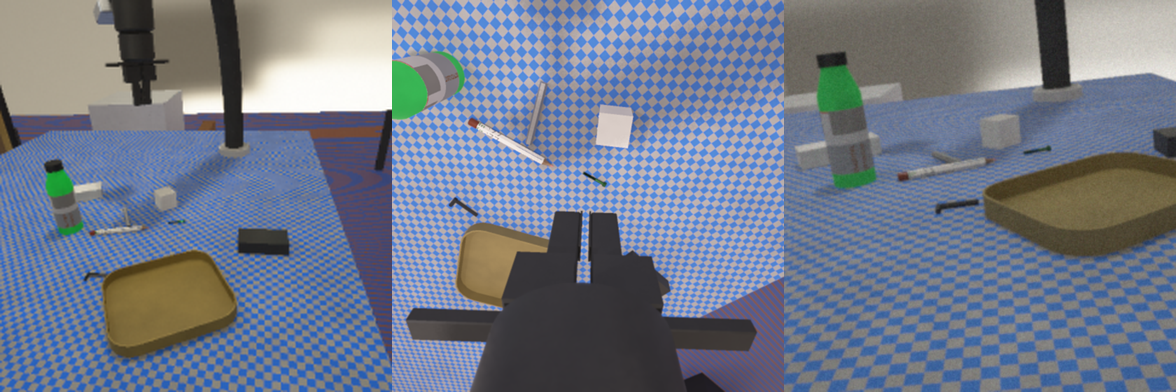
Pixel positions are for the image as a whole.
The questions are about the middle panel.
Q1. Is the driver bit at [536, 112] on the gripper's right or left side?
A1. Left.

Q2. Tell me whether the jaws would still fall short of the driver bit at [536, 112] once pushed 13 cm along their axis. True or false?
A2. True.

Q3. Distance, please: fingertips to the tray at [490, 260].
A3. 34.4 cm.

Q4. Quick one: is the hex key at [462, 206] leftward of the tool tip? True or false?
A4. True.

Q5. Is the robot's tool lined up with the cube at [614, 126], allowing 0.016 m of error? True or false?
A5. False.

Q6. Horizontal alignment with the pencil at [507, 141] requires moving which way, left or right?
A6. Left.

